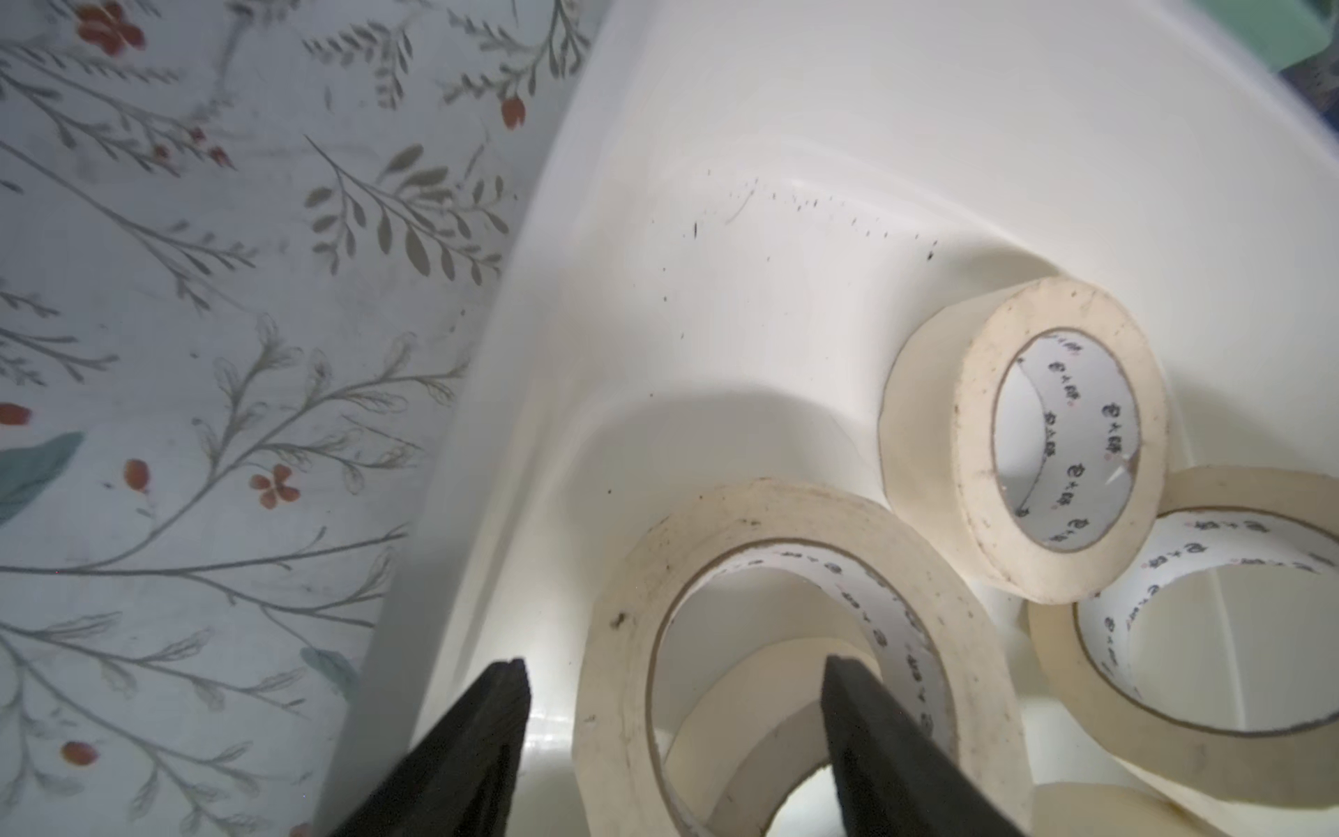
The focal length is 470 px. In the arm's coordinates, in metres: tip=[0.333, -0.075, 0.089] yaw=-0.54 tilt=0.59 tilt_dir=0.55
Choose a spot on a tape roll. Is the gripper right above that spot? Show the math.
Tape roll: at (950, 440)
Going straight down, the gripper lands at: (632, 623)
Error right in the image ≈ 0.115 m
Error up in the image ≈ 0.046 m
Image right, in the arm's axes = (cos(yaw), sin(yaw)) = (cos(-0.54), sin(-0.54)) = (0.858, -0.514)
Image up, in the arm's axes = (-sin(yaw), cos(yaw)) = (0.514, 0.858)
Move = error right * image right + error up * image up = 0.115 * (0.858, -0.514) + 0.046 * (0.514, 0.858) = (0.122, -0.020) m
Goal = tip + move = (0.333, -0.075) + (0.122, -0.020) = (0.455, -0.095) m
Length of the move = sqrt(0.122^2 + (-0.020)^2) = 0.124 m
Lined up (within 0.02 m)? 0.124 >= 0.02, so no
